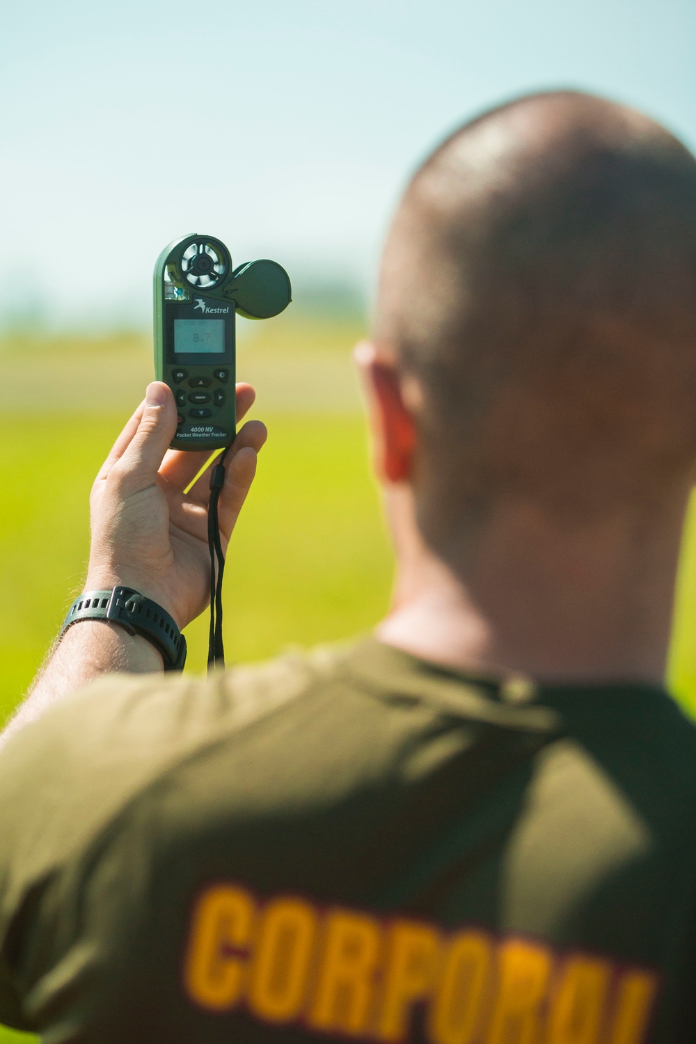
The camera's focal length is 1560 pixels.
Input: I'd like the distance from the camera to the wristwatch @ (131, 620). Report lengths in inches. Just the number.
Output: 33.0
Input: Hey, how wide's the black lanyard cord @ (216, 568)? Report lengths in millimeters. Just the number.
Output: 7
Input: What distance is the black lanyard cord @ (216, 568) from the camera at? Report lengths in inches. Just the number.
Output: 36.1
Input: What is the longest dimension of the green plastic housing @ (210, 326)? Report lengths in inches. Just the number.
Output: 5.0
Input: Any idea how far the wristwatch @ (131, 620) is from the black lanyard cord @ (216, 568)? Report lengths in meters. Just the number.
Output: 0.091
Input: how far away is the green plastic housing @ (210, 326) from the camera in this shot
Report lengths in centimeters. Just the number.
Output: 95.5
